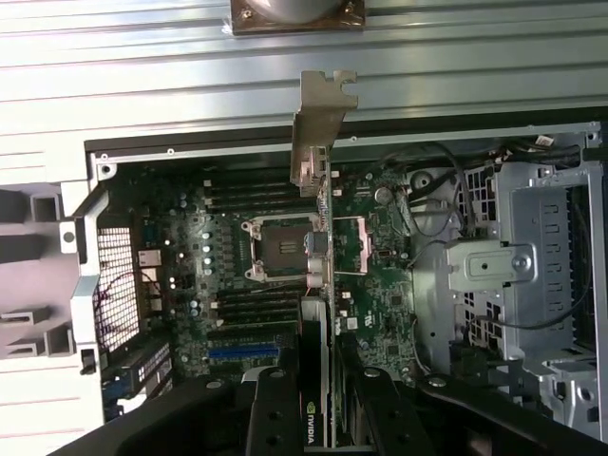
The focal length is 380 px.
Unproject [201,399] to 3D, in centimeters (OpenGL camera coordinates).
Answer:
(-2.5, -4.1, -9.2)

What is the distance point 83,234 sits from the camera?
0.973 feet

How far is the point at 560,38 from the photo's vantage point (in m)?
0.455

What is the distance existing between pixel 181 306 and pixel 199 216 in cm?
10.6

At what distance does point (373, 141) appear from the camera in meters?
0.286

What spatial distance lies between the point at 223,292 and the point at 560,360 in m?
0.340

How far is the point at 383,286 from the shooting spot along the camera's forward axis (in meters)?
0.437

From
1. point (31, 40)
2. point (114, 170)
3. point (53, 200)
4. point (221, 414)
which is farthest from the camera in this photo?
point (31, 40)

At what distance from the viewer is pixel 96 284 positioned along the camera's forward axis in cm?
28.9

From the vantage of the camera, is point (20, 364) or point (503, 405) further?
point (20, 364)

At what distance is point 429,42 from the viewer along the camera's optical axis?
1.490 ft

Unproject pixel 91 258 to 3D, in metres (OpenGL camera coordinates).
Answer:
(-0.168, -0.021, -0.296)

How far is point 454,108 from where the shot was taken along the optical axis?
452 millimetres

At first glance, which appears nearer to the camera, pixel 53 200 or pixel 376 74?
pixel 53 200

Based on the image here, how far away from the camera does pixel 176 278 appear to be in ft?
1.400

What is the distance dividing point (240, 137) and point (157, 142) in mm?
62

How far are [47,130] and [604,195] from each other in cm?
57.4
